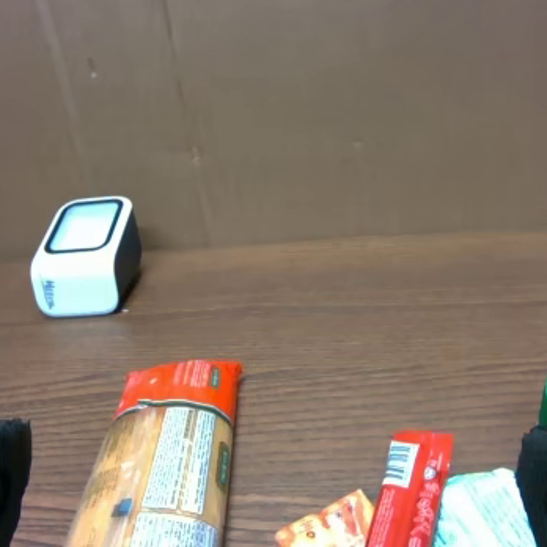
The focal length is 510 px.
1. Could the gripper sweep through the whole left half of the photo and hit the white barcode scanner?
yes
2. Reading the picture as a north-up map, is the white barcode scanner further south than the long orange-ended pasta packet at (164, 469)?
no
